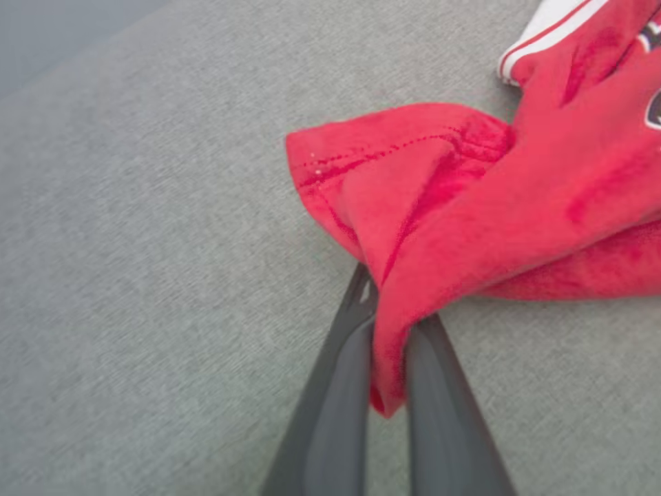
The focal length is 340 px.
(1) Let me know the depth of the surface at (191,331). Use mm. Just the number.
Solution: 142
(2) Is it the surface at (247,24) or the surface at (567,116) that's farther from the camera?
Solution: surface at (247,24)
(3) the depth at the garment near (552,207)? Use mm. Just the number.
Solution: 93
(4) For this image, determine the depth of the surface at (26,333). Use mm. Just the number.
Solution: 156
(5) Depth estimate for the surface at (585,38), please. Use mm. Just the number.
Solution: 118
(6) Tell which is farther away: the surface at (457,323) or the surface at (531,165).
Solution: surface at (457,323)
